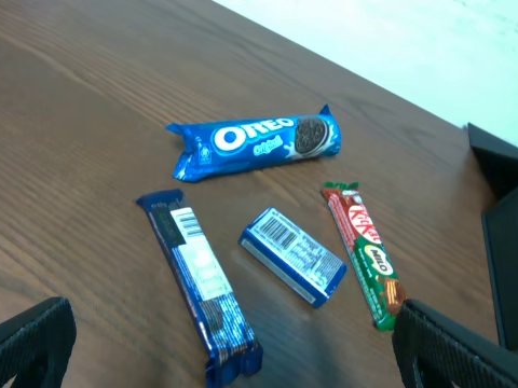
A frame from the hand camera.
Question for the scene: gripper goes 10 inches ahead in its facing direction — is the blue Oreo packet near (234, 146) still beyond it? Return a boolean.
False
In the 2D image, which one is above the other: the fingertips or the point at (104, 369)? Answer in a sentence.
The fingertips appear above the point at (104, 369) in the 2D image.
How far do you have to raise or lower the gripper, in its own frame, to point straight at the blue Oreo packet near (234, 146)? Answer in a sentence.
The TCP, moving up or down in the tool frame to center on the blue Oreo packet near (234, 146), needs to go 0.9 inches down.
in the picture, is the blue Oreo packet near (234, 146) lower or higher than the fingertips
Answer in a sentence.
The blue Oreo packet near (234, 146) is higher in the picture.
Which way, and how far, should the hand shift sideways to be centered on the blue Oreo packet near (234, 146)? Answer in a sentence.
The side-to-side move that centers the gripper on the blue Oreo packet near (234, 146) is 0.1 inches to the right.
